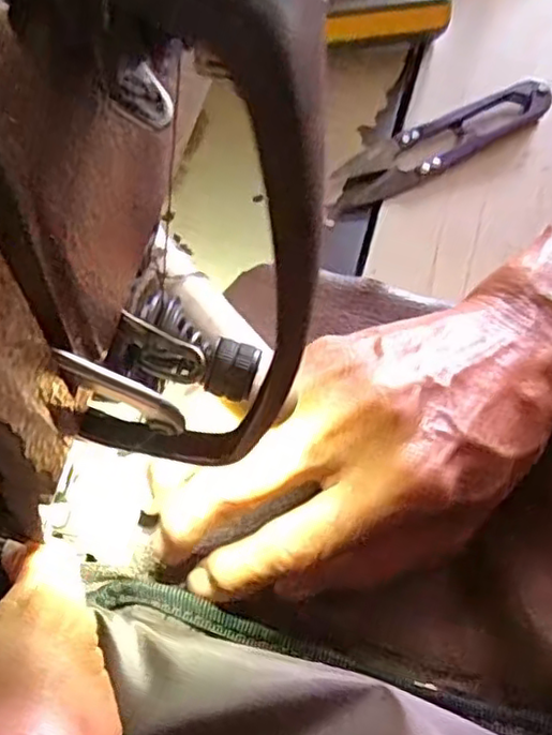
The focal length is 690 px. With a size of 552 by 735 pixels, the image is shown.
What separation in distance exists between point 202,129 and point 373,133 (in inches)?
3.00

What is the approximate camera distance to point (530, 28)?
377 mm

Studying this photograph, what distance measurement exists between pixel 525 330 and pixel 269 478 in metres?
0.104

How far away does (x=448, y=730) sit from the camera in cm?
16.8

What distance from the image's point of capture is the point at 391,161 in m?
0.328

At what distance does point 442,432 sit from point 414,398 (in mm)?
13

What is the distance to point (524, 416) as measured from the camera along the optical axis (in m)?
0.235

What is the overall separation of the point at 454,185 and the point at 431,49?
2.91 inches

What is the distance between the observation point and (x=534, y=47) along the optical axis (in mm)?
371

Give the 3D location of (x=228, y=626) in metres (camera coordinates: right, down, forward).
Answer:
(-0.017, 0.091, 0.228)

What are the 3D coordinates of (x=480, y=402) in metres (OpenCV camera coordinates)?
(0.063, 0.013, 0.226)

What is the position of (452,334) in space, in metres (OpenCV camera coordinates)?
(0.058, -0.008, 0.247)

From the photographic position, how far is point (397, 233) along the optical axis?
316 mm

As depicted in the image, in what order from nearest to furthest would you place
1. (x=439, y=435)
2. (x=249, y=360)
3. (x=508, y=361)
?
1. (x=249, y=360)
2. (x=439, y=435)
3. (x=508, y=361)

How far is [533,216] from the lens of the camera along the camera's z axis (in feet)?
1.081

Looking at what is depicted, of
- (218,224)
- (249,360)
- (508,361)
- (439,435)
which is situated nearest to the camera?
(249,360)

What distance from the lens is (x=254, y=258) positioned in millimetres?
306

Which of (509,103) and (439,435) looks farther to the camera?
(509,103)

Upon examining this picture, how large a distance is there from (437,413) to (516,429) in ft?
0.102

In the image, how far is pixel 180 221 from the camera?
12.19 inches

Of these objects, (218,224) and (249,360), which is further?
(218,224)

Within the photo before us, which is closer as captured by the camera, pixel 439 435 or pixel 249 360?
pixel 249 360

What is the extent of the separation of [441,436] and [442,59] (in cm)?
22.0
